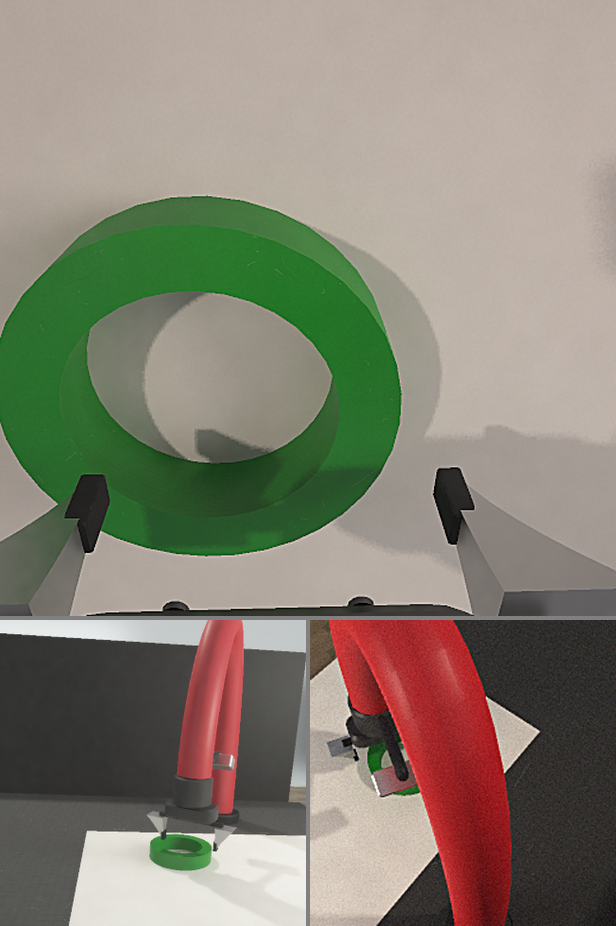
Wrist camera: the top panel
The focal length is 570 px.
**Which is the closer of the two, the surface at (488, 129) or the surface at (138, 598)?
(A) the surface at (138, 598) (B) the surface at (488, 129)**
B

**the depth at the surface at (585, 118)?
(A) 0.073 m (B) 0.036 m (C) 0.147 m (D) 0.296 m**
C

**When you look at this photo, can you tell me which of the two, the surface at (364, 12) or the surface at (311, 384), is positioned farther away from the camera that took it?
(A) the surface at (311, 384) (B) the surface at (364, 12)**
A

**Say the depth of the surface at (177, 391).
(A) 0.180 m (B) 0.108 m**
A

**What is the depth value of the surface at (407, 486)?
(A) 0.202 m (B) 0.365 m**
A

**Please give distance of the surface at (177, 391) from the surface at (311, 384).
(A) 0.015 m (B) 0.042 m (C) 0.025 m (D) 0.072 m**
B

